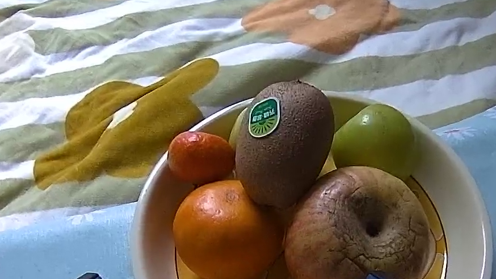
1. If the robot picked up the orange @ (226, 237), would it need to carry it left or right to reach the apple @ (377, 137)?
right
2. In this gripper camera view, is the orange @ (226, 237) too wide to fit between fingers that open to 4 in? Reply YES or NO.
NO.
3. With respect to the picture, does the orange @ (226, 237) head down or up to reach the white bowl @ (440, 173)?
up
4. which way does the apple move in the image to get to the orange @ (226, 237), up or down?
down
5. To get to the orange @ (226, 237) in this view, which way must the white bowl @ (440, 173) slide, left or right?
left
